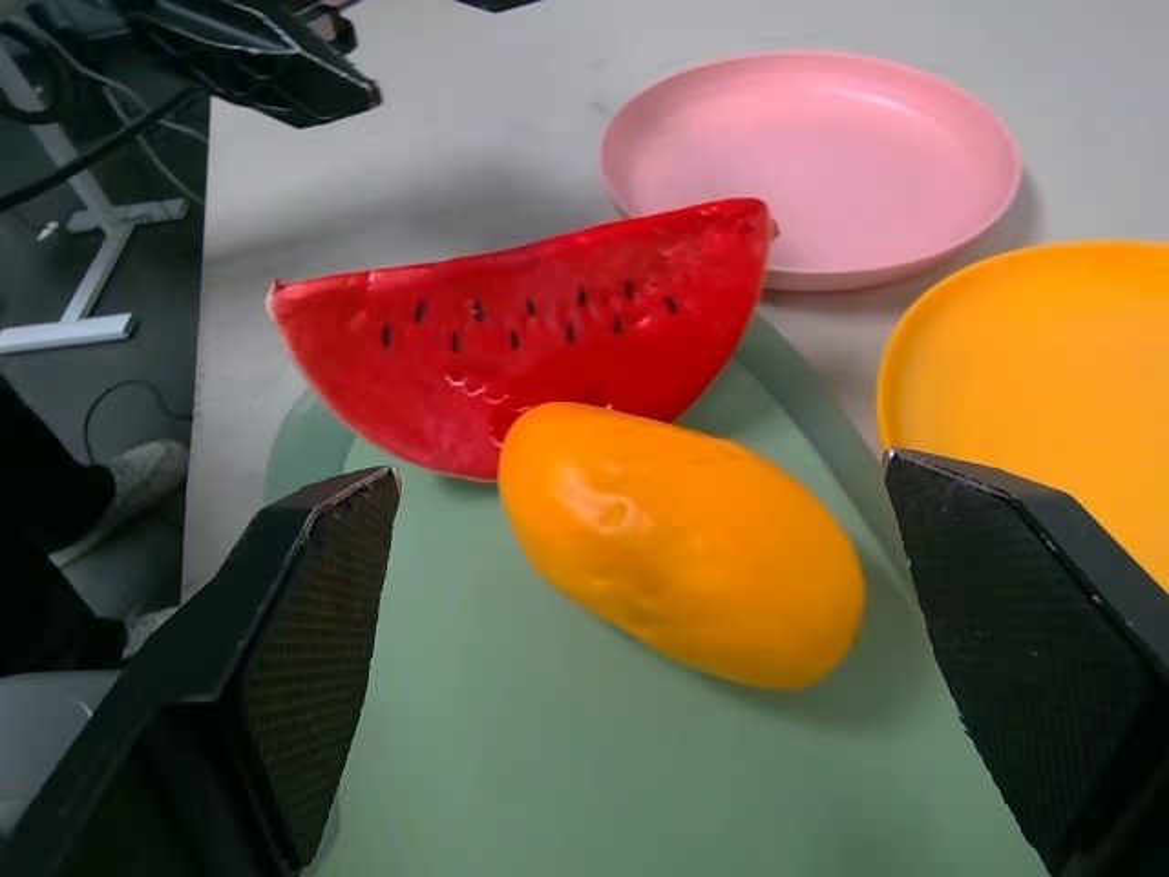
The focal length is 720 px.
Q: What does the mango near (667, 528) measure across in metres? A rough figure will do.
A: 0.06m
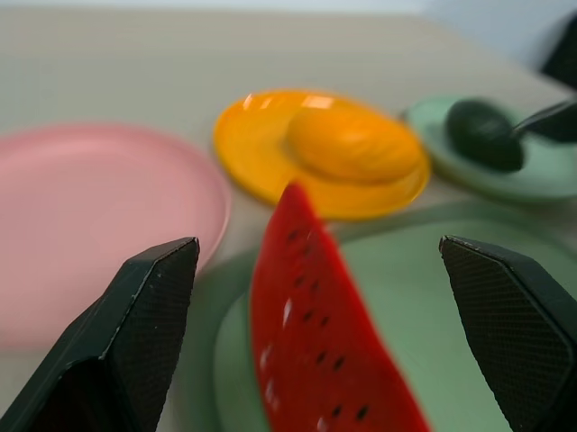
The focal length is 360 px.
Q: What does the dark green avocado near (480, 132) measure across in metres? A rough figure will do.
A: 0.05m
